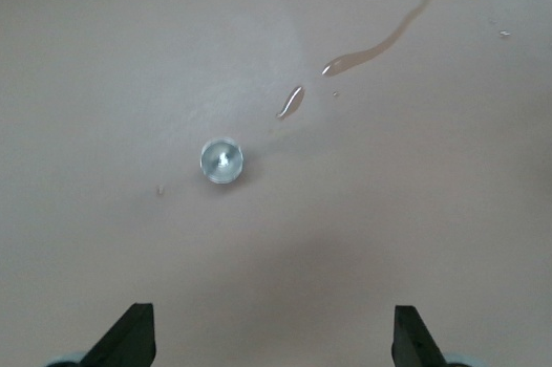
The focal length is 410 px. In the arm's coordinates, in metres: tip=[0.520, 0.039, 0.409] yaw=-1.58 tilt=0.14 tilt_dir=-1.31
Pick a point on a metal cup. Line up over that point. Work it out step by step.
Metal cup: pixel (227, 159)
Where the gripper would land: (254, 188)
Error right in the image ≈ -0.033 m
Error up in the image ≈ 0.046 m
Image right, in the arm's axes = (cos(yaw), sin(yaw)) = (cos(-1.58), sin(-1.58)) = (-0.009, -1.000)
Image up, in the arm's axes = (-sin(yaw), cos(yaw)) = (1.000, -0.009)
Move = error right × image right + error up × image up = -0.033 × (-0.009, -1.000) + 0.046 × (1.000, -0.009) = (0.046, 0.033) m
Goal = tip + move = (0.520, 0.039) + (0.046, 0.033) = (0.566, 0.072) m
Length of the move = √(0.046² + 0.033²) = 0.057 m
Lined up before the move (within 0.02 m)? 0.057 ≥ 0.02, so no
